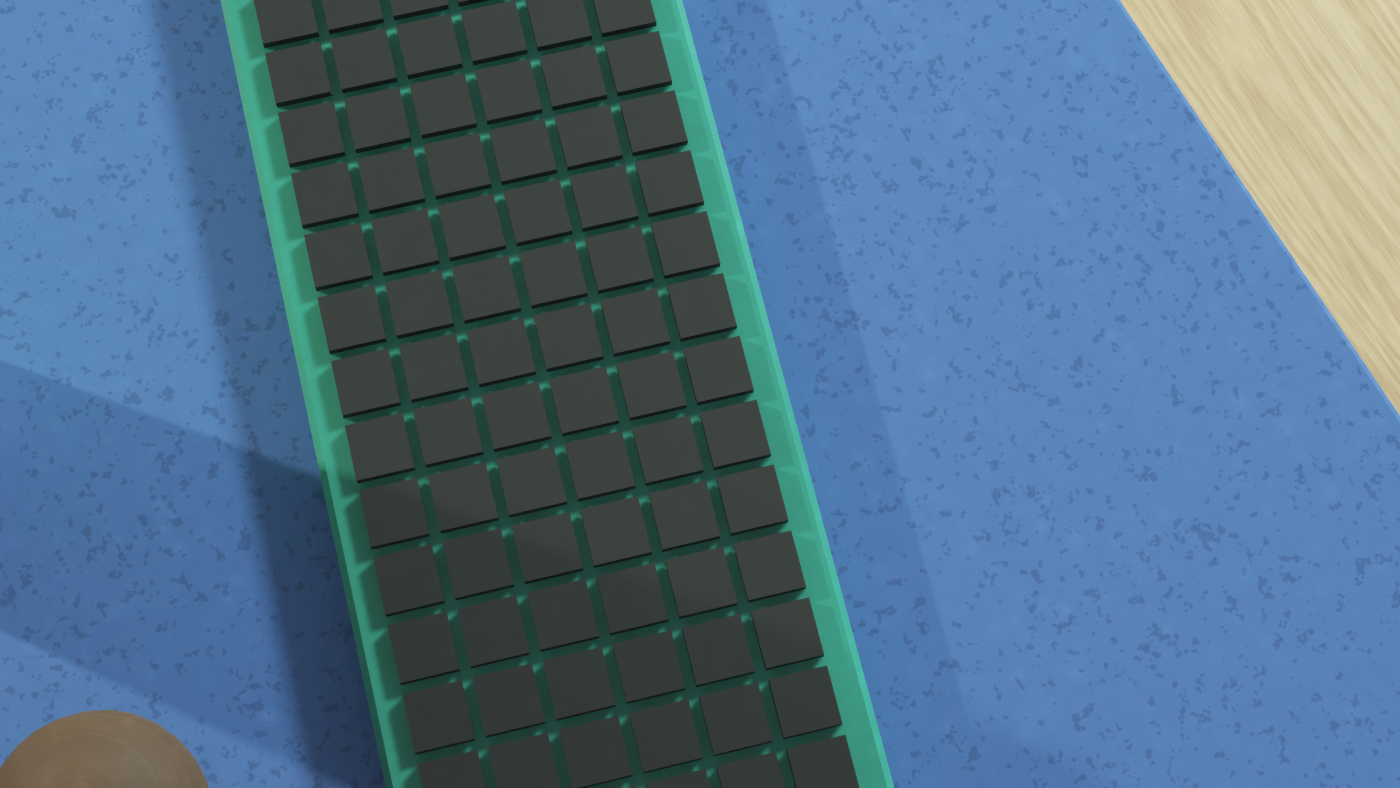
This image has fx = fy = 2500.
Could you estimate how far the spot at pixel column 111, row 149 is from the camera, in centimeters? 72.0 centimeters
Please determine how far apart the spot at pixel column 771, row 130 and the spot at pixel column 617, row 354 are. Report lengths in centimeters. 8.8 centimeters
Estimate the distance that separates the spot at pixel column 718, row 628 and the spot at pixel column 436, row 758. Report lengths in centimeters. 8.2 centimeters
For this image, determine the depth of the spot at pixel column 357, row 355. Report lengths in centimeters. 68.6 centimeters
